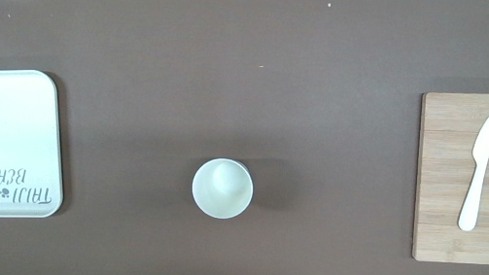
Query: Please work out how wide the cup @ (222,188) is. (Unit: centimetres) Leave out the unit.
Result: 7.7
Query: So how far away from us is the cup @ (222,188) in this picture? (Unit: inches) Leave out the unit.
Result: 20.8
